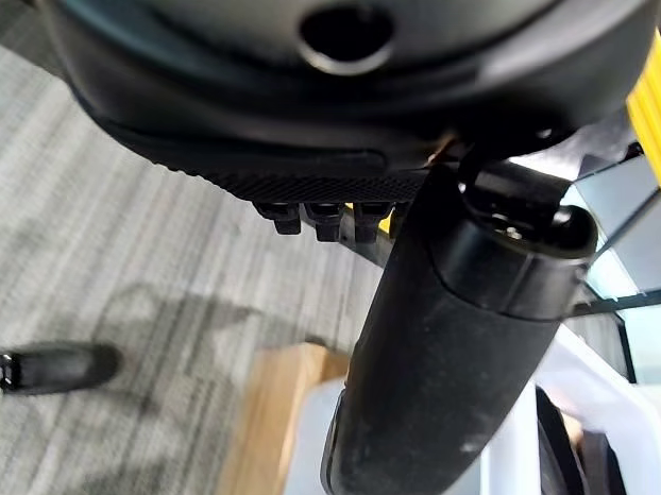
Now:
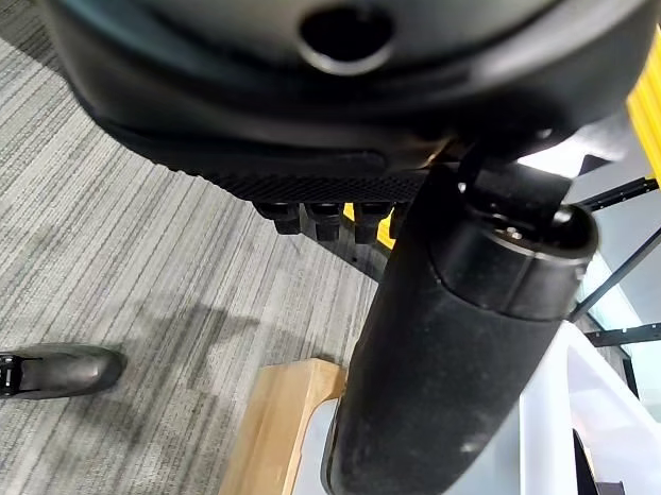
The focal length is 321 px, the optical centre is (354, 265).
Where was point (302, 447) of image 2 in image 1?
[296, 429]
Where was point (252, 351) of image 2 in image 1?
[246, 335]
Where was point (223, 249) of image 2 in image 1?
[210, 235]
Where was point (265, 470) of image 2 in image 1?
[263, 449]
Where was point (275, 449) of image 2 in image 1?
[272, 430]
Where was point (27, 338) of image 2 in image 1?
[19, 335]
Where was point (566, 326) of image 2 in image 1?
hidden
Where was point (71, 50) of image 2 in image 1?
on the gripper
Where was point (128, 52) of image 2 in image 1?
on the gripper
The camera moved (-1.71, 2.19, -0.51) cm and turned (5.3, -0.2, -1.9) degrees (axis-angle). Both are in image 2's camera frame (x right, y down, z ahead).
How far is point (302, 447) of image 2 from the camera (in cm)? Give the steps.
In image 1: (296, 429)
Lens distortion: small
With the camera's turn undone = (296, 429) rotated by (-5.3, 0.2, 1.9) degrees = (288, 466)
Shift in y = 466 − 447 = 19 px
Pixels from centre = 466 − 265 = 201 px
Depth = (focal length × move down − pixels from centre × move ahead) / shift = (321 × 2.19 − 201 × (-0.51)) / 19 = (702.99 − (-102.51)) / 19 = 805.5 / 19 = 42.4 cm
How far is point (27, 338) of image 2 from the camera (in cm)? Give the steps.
In image 1: (19, 335)
Lens distortion: small
With the camera's turn undone = (19, 335) rotated by (-5.3, 0.2, 1.9) degrees = (11, 355)
Shift in y = 355 − 338 = 17 px
Pixels from centre = 355 − 265 = 90 px
Depth = (focal length × move down − pixels from centre × move ahead) / shift = (321 × 2.19 − 90 × (-0.51)) / 17 = (702.99 − (-45.9)) / 17 = 748.89 / 17 = 44.1 cm
